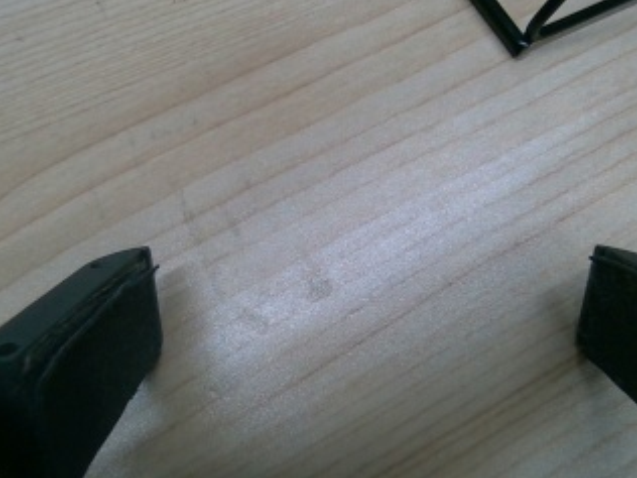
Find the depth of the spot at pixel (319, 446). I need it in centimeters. 9.5
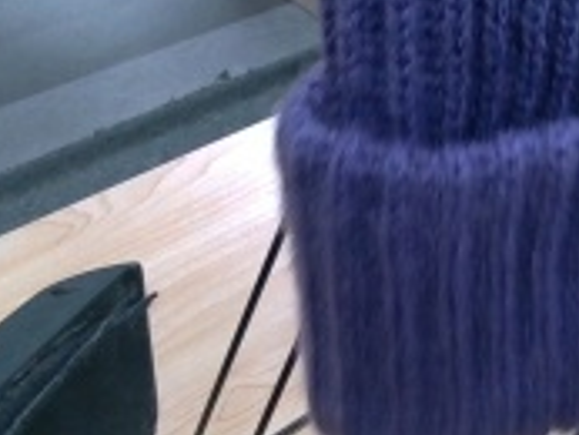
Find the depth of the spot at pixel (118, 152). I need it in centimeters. 146.4
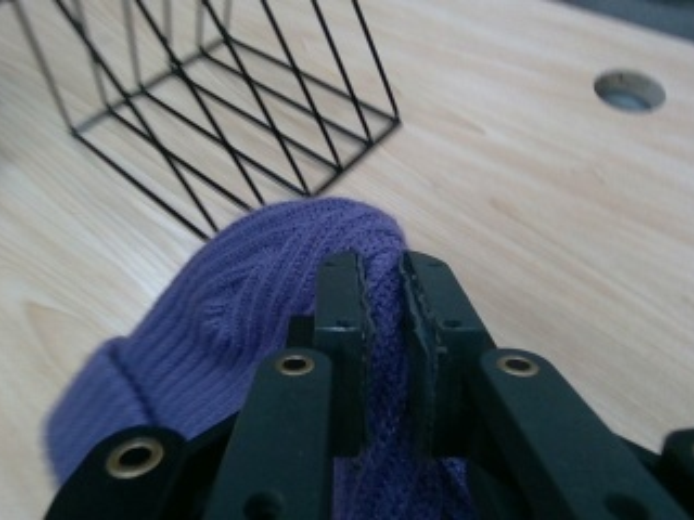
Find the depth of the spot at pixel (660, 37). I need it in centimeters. 38.4
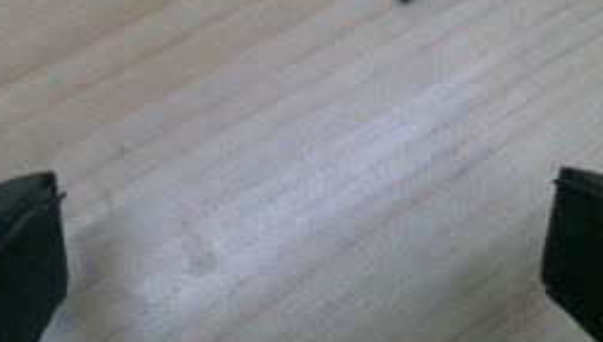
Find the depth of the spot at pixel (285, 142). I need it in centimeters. 12.2
